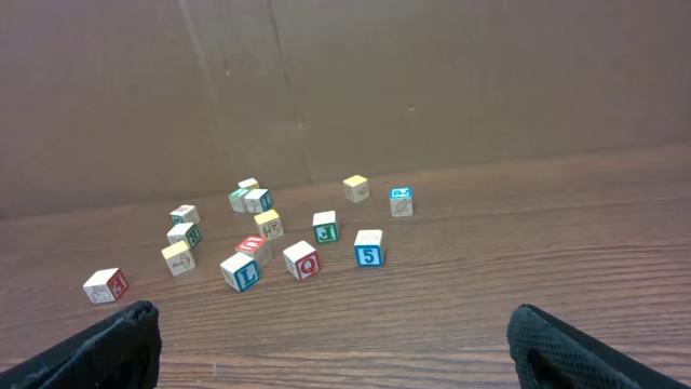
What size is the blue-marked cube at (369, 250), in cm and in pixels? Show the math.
Actual span ~ 4.1 cm
Edges: (369, 230), (369, 266)
Span in pixels = 266 - 230 = 36 px
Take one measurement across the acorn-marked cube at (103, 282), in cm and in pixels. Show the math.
Actual span ~ 4.2 cm
Edges: (97, 271), (113, 300)
Span in pixels = sqrt((113 - 97)**2 + (300 - 271)**2) = 33 px
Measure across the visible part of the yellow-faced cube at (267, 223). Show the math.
Actual span ~ 4.0 cm
Edges: (264, 212), (273, 238)
Span in pixels = sqrt((273 - 264)**2 + (238 - 212)**2) = 28 px
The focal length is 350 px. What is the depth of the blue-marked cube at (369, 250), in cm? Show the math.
Distance = focal length * actual span / span in pixels = 350 * 4.1 / 36 = 39.9 cm
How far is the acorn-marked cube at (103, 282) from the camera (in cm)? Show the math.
Distance = focal length * actual span / span in pixels = 350 * 4.2 / 33 = 44.5 cm
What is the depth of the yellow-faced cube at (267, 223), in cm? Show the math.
Distance = focal length * actual span / span in pixels = 350 * 4.0 / 28 = 50.0 cm
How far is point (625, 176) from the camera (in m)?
0.477
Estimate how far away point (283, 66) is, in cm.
56.8
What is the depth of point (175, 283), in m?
0.446
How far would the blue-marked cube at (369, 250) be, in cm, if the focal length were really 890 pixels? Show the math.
Distance = focal length * actual span / span in pixels = 890 * 4.1 / 36 = 101.4 cm
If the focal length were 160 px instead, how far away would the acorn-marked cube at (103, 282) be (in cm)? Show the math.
Distance = focal length * actual span / span in pixels = 160 * 4.2 / 33 = 20.4 cm
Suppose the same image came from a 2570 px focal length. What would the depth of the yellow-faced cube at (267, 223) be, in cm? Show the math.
Distance = focal length * actual span / span in pixels = 2570 * 4.0 / 28 = 367.1 cm
